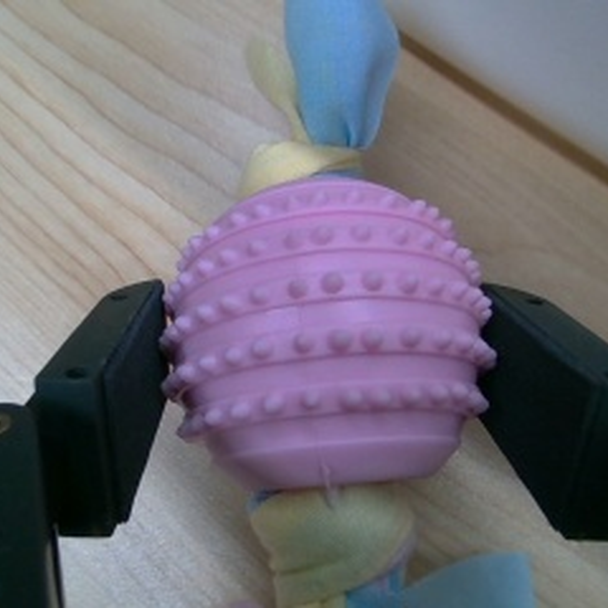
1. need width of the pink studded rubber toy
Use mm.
roughly 52 mm
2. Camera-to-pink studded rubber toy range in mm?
roughly 74 mm
